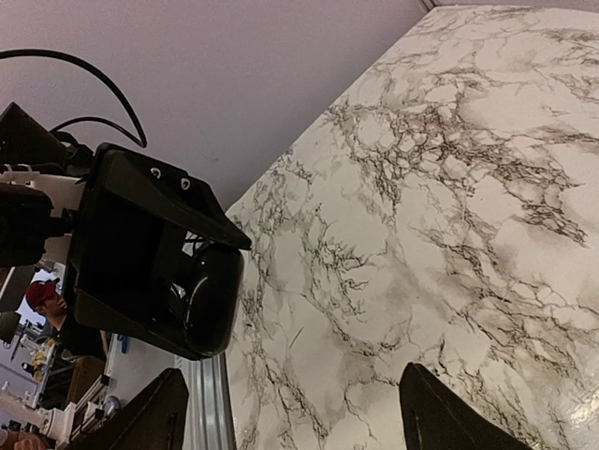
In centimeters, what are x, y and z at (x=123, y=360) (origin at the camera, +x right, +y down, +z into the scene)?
(-43.2, 35.3, 70.1)

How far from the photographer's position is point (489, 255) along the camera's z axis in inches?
9.09

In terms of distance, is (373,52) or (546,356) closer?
(546,356)

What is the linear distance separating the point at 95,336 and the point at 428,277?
1.908 metres

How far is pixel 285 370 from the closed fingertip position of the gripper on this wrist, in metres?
0.252

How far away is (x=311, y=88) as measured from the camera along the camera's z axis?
669mm

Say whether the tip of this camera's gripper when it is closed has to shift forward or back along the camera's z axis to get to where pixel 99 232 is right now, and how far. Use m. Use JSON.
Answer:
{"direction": "forward", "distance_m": 0.060}

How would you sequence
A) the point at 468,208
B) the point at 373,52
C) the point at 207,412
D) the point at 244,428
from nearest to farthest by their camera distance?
the point at 468,208
the point at 244,428
the point at 207,412
the point at 373,52

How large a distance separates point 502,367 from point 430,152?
252 mm

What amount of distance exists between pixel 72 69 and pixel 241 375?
0.672 m

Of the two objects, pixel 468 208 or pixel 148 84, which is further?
pixel 148 84

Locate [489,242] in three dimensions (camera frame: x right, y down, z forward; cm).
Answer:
(16.7, 1.6, 23.6)

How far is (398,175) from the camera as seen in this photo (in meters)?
0.368

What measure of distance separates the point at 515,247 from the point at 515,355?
88mm

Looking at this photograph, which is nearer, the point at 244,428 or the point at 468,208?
the point at 468,208

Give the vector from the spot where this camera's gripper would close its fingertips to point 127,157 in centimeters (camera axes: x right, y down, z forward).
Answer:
(-8.2, -8.4, 5.0)

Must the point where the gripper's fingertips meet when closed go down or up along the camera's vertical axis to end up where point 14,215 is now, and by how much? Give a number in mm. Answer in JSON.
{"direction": "up", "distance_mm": 55}

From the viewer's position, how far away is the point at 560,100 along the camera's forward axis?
0.236 m

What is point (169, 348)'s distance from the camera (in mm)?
132

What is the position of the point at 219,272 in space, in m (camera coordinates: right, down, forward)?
(-0.028, 0.019, 0.121)

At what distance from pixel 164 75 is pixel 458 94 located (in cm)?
54.9

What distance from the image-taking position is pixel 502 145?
0.273m

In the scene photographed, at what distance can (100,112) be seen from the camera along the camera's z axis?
0.590 metres

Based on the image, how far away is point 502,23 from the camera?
36.3cm

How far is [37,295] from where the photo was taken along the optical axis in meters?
1.431

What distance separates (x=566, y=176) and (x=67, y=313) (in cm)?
211.0

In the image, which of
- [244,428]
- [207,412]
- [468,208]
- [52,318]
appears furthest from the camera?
[52,318]
